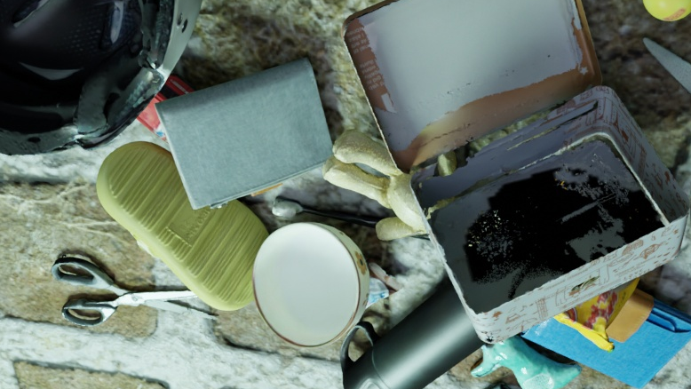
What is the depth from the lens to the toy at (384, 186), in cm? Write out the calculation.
Edge pixels: (335, 140), (423, 234)
True size parallel to the image plane ≈ 11.1 cm
Size in pixels = sqrt((423 - 335)^2 + (234 - 140)^2) = 129 px
Focal length ≈ 810 px
Depth = focal length * true size / size in pixels = 810 * 11.1 / 129 = 69.7 cm
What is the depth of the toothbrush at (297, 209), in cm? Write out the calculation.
Edge pixels: (270, 206), (428, 239)
True size parallel to the image plane ≈ 14.9 cm
Size in pixels = sqrt((428 - 270)^2 + (239 - 206)^2) = 161 px
Depth = focal length * true size / size in pixels = 810 * 14.9 / 161 = 75.0 cm
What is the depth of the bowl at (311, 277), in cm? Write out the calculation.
Edge pixels: (310, 222), (310, 347)
True size parallel to the image plane ≈ 11.5 cm
Size in pixels = 347 - 222 = 125 px
Depth = focal length * true size / size in pixels = 810 * 11.5 / 125 = 74.5 cm
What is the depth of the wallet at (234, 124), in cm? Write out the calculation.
Edge pixels: (173, 158), (323, 108)
True size parallel to the image plane ≈ 13.3 cm
Size in pixels = sqrt((323 - 173)^2 + (158 - 108)^2) = 158 px
Depth = focal length * true size / size in pixels = 810 * 13.3 / 158 = 68.2 cm
